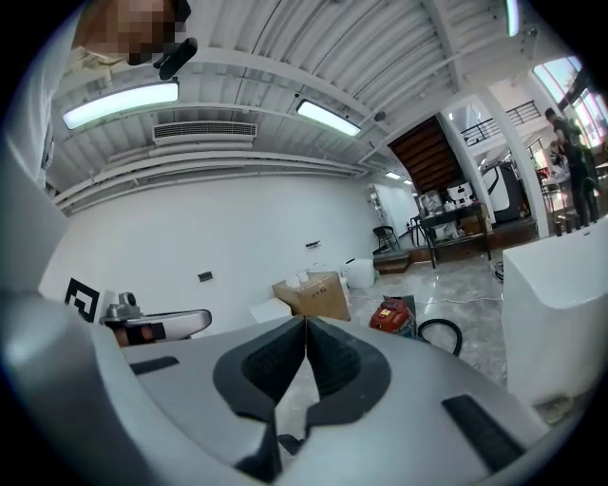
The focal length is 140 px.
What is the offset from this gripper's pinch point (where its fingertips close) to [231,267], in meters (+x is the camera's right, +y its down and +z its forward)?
(-1.027, 0.261, 1.720)

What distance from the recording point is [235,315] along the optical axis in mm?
1705

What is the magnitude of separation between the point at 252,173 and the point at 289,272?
5.801 feet

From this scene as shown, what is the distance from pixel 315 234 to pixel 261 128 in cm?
200.9

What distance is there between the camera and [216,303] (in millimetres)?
1618

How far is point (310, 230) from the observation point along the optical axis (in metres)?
2.657

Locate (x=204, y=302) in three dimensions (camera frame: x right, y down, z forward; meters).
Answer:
(-1.314, 0.749, 1.546)

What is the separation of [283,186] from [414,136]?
3.208 metres

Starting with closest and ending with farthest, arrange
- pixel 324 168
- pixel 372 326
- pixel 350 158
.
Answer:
pixel 372 326
pixel 324 168
pixel 350 158

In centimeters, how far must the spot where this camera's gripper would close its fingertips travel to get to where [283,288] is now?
161.1

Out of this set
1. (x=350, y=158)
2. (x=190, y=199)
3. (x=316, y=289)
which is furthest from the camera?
(x=350, y=158)

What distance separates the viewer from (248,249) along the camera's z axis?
2.004 metres

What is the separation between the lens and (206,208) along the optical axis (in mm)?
1789

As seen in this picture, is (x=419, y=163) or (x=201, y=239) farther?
(x=419, y=163)

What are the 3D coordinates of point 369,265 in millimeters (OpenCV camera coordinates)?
(1131, 377, 2447)

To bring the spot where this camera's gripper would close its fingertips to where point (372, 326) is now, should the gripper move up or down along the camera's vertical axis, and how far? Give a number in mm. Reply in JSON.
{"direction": "down", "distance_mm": 499}

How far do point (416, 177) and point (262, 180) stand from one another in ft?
13.230

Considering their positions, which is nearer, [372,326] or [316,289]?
[372,326]

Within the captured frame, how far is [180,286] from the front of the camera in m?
1.422

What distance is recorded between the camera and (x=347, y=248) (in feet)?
10.079

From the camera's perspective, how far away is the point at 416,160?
2776 mm

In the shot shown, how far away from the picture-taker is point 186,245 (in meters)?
1.565

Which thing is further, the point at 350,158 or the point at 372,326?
the point at 350,158

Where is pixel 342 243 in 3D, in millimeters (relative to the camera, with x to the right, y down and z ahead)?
(778, -21, 3028)

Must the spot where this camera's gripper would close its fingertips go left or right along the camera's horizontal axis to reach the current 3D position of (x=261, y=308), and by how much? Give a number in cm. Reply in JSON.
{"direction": "left", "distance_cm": 53.6}

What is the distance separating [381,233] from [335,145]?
7.936 ft

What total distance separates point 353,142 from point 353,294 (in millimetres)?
3164
